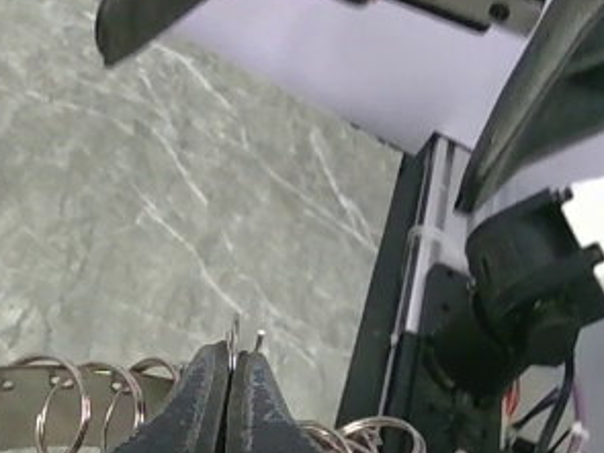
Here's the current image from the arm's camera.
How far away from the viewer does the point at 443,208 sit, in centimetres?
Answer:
71.9 centimetres
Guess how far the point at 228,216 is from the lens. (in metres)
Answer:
0.600 metres
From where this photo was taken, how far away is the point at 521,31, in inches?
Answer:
9.0 inches
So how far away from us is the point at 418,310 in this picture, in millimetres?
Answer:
609 millimetres
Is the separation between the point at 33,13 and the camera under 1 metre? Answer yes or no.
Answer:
yes
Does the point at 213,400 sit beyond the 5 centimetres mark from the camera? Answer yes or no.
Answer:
yes
